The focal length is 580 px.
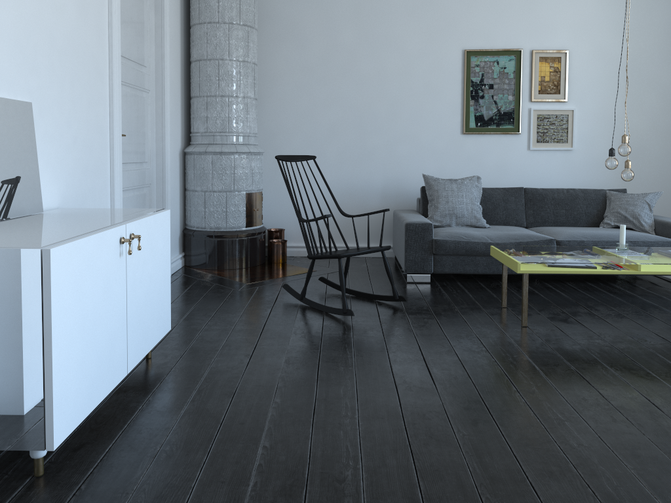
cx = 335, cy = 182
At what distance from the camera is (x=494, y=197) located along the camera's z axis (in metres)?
5.25

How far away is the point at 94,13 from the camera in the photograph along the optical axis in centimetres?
330

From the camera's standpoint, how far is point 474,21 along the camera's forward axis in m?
5.57

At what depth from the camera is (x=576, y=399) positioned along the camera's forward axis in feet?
7.89

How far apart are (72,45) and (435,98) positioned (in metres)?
3.49

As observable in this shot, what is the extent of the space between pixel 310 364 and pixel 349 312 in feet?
2.48

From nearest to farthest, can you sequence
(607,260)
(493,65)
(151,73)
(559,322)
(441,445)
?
(441,445) → (559,322) → (151,73) → (493,65) → (607,260)

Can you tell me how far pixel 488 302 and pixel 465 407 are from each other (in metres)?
1.72

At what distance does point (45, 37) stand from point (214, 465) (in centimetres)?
209

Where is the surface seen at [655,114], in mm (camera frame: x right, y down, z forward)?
(3106, -665, 5600)

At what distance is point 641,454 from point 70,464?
6.28 ft

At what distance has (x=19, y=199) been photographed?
8.07ft

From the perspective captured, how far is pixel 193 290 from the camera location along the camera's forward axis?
4255mm

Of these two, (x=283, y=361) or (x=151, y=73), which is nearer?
(x=283, y=361)

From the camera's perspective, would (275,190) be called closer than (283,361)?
No

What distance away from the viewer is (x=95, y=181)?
3330 millimetres

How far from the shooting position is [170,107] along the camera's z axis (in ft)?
15.7

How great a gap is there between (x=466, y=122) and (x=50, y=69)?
3.86 meters

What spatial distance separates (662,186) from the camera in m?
5.63

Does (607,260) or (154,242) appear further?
(607,260)

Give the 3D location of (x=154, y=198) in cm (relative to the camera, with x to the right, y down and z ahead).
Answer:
(-143, 13, 457)

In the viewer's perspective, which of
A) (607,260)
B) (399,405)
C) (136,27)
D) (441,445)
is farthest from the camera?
(607,260)

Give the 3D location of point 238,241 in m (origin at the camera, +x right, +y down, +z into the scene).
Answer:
(-0.85, 0.51, 5.03)
